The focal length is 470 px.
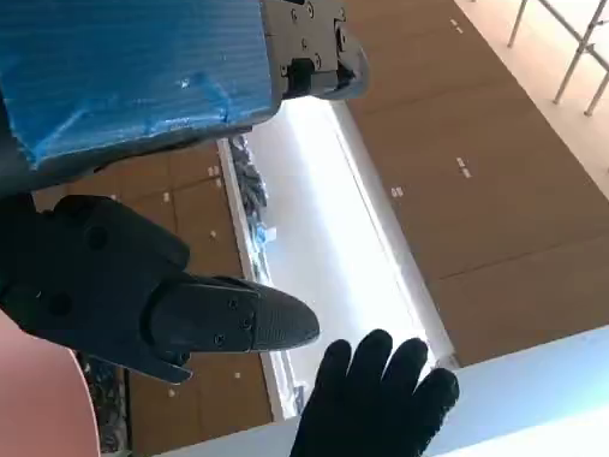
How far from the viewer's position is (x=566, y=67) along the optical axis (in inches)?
107.22

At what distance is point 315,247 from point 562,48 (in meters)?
1.909

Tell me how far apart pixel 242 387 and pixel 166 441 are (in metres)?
0.327

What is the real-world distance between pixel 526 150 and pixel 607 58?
97.1cm

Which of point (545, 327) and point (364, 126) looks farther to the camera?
point (364, 126)

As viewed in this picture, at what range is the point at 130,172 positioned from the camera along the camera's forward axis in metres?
2.393

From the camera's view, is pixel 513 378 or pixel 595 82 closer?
pixel 513 378

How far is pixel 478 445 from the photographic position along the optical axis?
0.917 m

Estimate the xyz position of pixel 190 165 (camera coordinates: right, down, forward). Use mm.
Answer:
(-596, -329, 2426)

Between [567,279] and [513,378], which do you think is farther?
[567,279]

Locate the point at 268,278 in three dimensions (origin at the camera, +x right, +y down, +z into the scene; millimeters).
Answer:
(-171, 233, 2217)

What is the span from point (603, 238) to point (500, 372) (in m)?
1.152

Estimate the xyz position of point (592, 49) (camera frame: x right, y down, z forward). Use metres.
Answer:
(1.563, -0.969, 2.578)

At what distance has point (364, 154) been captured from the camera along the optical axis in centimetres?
234.6

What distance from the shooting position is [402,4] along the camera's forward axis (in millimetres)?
2765

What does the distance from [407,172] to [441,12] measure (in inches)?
45.36

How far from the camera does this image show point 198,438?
5.568ft

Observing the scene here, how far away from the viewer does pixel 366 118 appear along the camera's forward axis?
235.5cm

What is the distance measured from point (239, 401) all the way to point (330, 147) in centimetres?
139.7

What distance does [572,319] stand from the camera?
5.596 feet

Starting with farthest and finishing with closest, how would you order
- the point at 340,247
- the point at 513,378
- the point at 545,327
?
the point at 340,247, the point at 545,327, the point at 513,378

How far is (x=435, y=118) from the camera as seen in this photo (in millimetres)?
2288

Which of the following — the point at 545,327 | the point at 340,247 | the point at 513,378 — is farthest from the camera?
the point at 340,247
